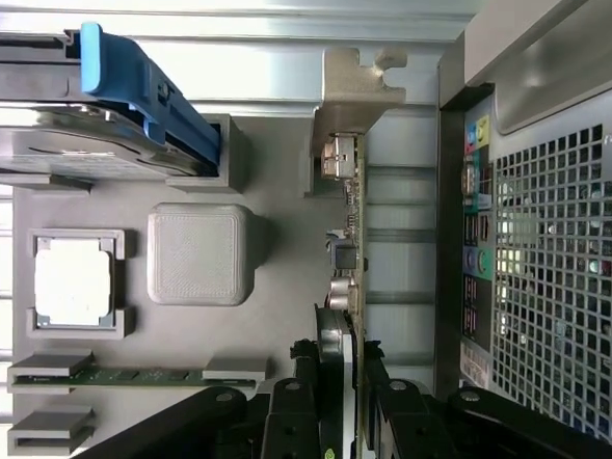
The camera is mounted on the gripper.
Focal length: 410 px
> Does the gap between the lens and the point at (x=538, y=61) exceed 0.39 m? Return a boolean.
false
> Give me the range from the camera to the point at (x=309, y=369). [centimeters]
Close to 12.5 cm.
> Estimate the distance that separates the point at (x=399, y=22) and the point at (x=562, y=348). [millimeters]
Straight line: 211 mm.
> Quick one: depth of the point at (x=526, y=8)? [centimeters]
The depth is 14.7 cm.
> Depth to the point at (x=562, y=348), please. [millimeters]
Depth: 147 mm.
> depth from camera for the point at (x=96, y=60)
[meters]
Depth: 0.094 m.
